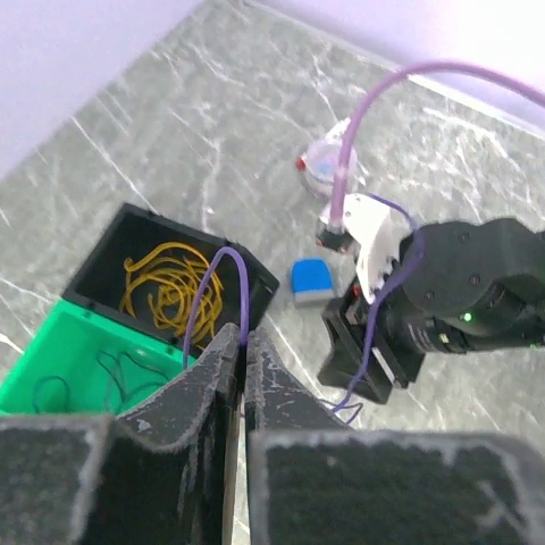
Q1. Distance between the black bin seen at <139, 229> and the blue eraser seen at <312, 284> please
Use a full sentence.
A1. The blue eraser seen at <312, 284> lies at a distance from the black bin seen at <139, 229> of about 7.7 in.

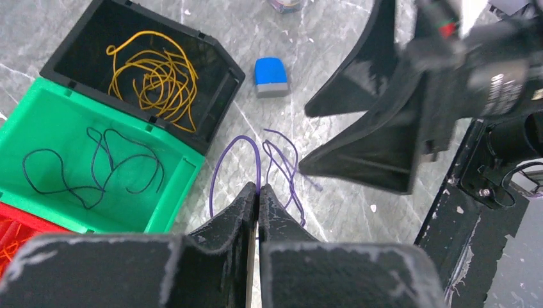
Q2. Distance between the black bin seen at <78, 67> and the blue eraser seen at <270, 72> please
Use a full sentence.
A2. The blue eraser seen at <270, 72> lies at a distance from the black bin seen at <78, 67> of about 8.9 in.

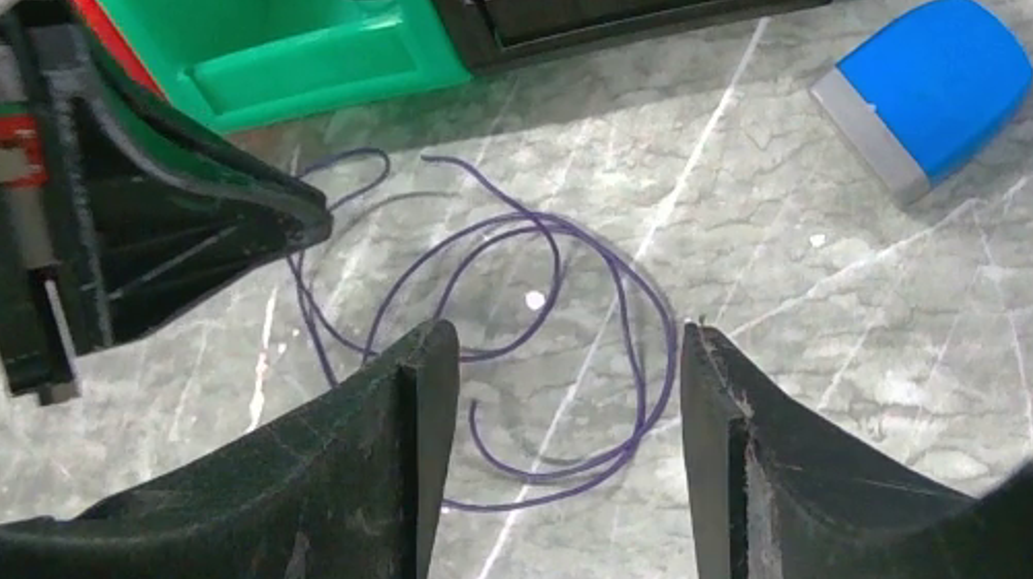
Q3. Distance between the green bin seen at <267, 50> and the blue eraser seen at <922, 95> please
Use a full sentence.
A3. The blue eraser seen at <922, 95> lies at a distance from the green bin seen at <267, 50> of about 8.6 in.

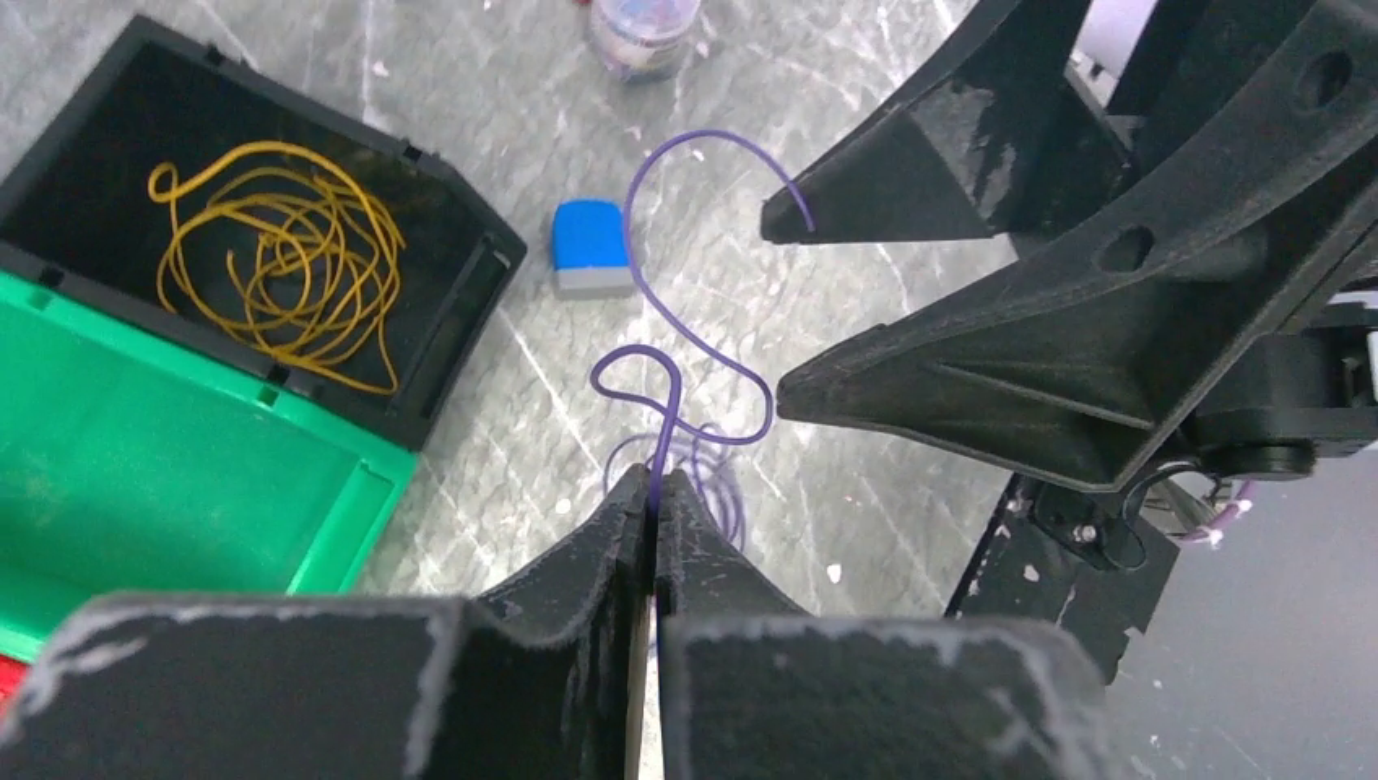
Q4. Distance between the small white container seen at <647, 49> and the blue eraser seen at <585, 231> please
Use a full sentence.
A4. The blue eraser seen at <585, 231> lies at a distance from the small white container seen at <647, 49> of about 4.4 in.

